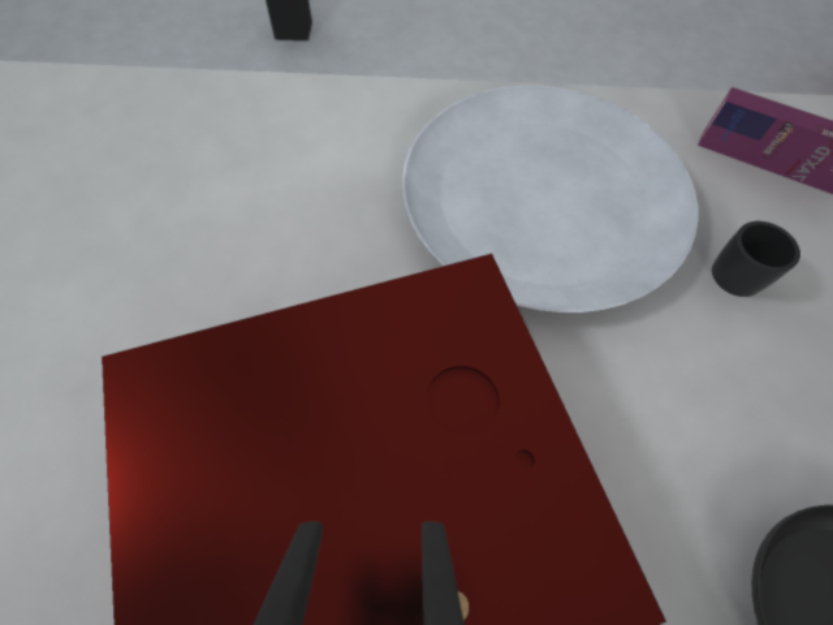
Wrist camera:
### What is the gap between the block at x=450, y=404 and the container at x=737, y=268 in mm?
162

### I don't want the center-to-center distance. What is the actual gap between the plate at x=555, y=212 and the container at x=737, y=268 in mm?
19

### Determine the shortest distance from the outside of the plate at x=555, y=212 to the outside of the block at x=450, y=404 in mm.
6

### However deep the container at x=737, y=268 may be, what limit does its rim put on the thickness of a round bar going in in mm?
33

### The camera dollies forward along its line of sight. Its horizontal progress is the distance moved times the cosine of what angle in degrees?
62

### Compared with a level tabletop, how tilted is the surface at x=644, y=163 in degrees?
22

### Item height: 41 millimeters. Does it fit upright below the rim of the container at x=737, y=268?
Nope.

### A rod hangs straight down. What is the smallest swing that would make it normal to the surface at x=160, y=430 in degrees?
0

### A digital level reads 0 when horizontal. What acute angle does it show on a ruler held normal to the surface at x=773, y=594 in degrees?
90

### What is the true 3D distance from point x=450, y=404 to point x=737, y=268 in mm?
220

